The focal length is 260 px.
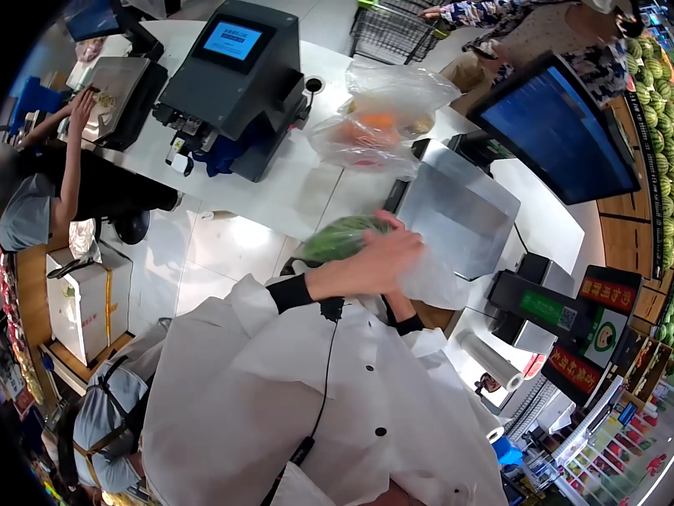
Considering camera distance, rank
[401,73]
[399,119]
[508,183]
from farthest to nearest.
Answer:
[508,183] → [399,119] → [401,73]

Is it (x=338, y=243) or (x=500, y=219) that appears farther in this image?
(x=500, y=219)

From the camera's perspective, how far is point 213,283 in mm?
1455

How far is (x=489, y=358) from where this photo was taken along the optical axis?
0.744 metres

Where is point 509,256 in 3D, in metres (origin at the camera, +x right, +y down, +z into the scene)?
(0.654, 0.008, 0.833)

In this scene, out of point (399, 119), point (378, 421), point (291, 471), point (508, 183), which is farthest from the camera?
point (508, 183)

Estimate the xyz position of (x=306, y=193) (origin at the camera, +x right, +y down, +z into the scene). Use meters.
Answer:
(-0.091, -0.171, 0.734)

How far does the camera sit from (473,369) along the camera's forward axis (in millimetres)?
934

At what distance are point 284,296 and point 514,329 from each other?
85.0 cm

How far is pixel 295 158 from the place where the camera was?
71.3 centimetres

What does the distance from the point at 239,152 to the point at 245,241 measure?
0.908m

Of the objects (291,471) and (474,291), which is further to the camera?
(474,291)

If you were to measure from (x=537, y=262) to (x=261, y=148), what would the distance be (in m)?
1.020

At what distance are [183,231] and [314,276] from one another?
55.31 inches

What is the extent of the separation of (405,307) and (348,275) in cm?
14.9

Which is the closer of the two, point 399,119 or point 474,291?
point 399,119

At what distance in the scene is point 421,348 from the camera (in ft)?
1.407

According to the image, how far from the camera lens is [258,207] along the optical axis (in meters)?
0.721

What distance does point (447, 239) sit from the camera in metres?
0.646

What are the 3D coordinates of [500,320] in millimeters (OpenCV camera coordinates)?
(631, 264, 835)

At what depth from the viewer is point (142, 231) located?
1356mm

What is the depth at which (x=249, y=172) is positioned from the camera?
0.656 m

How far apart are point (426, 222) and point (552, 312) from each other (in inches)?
18.52
